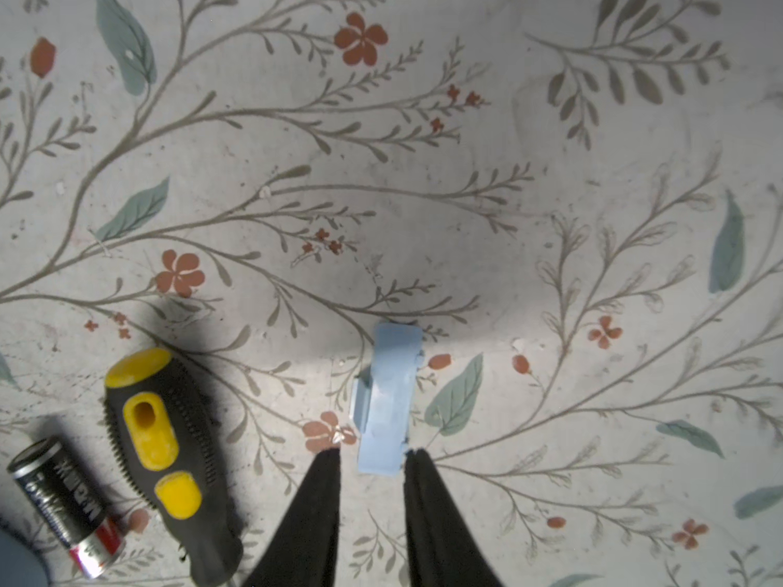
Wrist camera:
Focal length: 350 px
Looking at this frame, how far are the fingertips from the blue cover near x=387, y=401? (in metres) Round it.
0.04 m

